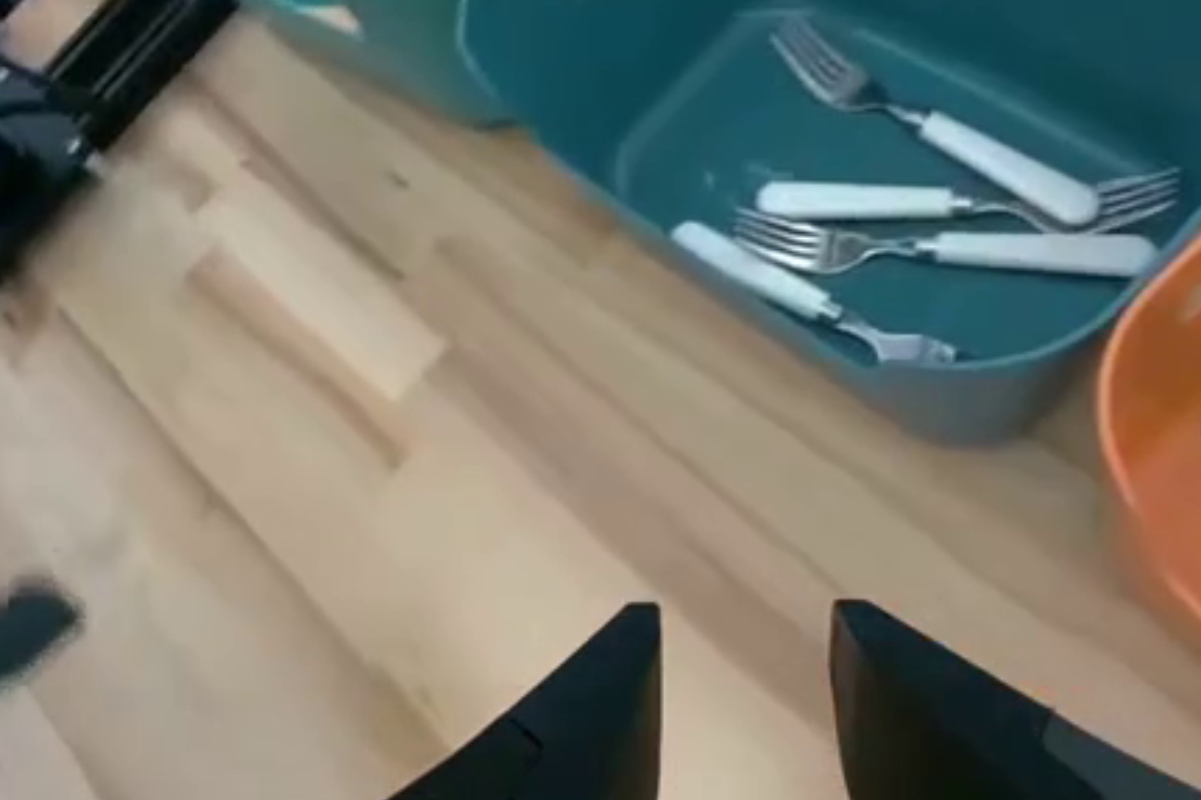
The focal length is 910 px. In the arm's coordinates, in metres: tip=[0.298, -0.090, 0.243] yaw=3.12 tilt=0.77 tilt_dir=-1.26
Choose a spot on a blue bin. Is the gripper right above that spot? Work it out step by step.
Blue bin: at (1132, 71)
Where the gripper would land: (905, 756)
Gap right in the image ≈ 0.113 m
Gap up in the image ≈ 0.248 m
Image right, in the arm's axes = (cos(yaw), sin(yaw)) = (cos(3.12), sin(3.12)) = (-1.000, 0.022)
Image up, in the arm's axes = (-sin(yaw), cos(yaw)) = (-0.022, -1.000)
Move = gap right × image right + gap up × image up = 0.113 × (-1.000, 0.022) + 0.248 × (-0.022, -1.000) = (-0.118, -0.246) m
Target = tip + move = (0.298, -0.090) + (-0.118, -0.246) = (0.180, -0.336) m
Length of the move = √((-0.118)² + (-0.246)²) = 0.273 m
Lined up (within 0.02 m)? 0.273 ≥ 0.02, so no
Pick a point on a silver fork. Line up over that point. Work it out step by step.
Silver fork: at (828, 73)
Where the gripper would land: (905, 756)
Gap right in the image ≈ -0.006 m
Gap up in the image ≈ 0.310 m
Image right, in the arm's axes = (cos(yaw), sin(yaw)) = (cos(3.12), sin(3.12)) = (-1.000, 0.022)
Image up, in the arm's axes = (-sin(yaw), cos(yaw)) = (-0.022, -1.000)
Move = gap right × image right + gap up × image up = -0.006 × (-1.000, 0.022) + 0.310 × (-0.022, -1.000) = (-0.001, -0.310) m
Target = tip + move = (0.298, -0.090) + (-0.001, -0.310) = (0.297, -0.400) m
Length of the move = √((-0.001)² + (-0.310)²) = 0.310 m
Already lined up (within 0.02 m)? 0.310 ≥ 0.02, so no
